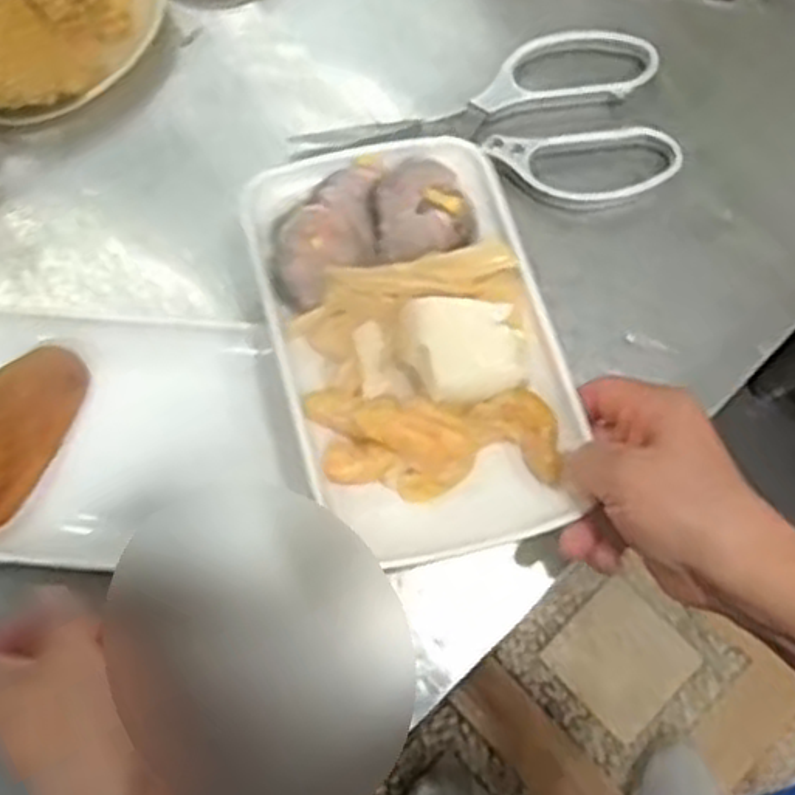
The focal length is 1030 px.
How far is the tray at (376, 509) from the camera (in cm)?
48.8
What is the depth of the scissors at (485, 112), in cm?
57.8
